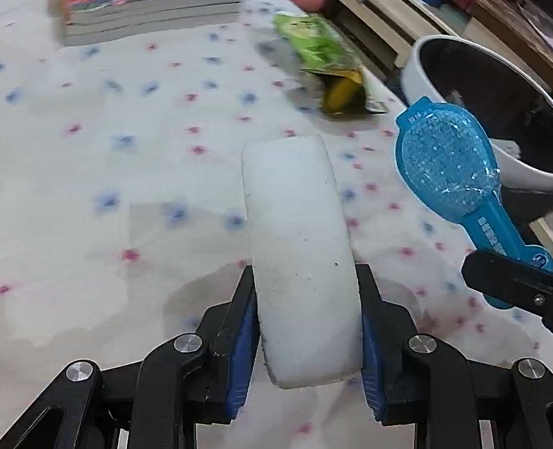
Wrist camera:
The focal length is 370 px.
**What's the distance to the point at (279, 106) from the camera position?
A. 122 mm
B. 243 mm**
B. 243 mm

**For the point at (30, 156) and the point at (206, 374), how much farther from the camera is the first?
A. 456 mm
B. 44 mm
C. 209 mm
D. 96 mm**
D. 96 mm

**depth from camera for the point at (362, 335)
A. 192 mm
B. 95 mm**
B. 95 mm

